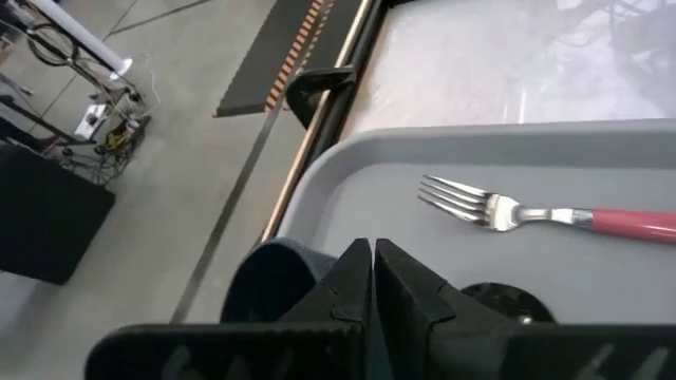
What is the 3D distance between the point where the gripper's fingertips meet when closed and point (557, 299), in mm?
141

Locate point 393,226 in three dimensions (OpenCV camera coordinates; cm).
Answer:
(3.9, 2.5, 25.6)

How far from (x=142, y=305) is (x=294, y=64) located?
4.977 ft

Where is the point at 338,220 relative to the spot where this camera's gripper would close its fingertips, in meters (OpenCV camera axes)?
(-0.012, 0.003, 0.172)

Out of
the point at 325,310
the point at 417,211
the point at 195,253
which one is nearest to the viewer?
the point at 325,310

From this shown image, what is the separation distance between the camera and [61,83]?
11.283 feet

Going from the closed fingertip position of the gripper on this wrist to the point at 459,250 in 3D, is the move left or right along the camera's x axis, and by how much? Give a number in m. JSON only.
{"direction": "right", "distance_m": 0.068}

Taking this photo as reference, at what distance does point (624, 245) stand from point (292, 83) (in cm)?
30.1

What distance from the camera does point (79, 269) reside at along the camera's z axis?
200.2cm

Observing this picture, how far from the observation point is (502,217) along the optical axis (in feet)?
0.721

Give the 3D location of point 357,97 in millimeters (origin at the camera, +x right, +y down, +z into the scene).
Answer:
(17, -98, 350)

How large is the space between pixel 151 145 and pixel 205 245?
46.58 inches

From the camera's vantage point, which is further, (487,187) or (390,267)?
(487,187)

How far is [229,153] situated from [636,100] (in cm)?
187.4

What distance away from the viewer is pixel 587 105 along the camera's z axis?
0.237 m

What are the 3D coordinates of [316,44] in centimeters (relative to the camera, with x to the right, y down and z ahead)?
(-14.7, -88.1, 202.5)

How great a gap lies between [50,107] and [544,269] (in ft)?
14.585

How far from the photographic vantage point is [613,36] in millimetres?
254

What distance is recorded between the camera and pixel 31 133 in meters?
2.743

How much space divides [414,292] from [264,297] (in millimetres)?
105

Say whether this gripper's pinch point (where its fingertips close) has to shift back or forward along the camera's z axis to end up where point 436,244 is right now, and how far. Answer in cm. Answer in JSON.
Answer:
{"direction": "forward", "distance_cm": 12.5}

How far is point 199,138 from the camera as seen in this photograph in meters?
2.138

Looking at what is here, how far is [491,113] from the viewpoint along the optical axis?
269mm

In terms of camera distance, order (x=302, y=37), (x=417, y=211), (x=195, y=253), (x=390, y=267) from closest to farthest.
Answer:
(x=390, y=267), (x=417, y=211), (x=195, y=253), (x=302, y=37)

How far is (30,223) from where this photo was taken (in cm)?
183.4

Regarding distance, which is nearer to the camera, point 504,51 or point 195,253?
point 504,51

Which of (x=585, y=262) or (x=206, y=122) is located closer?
(x=585, y=262)
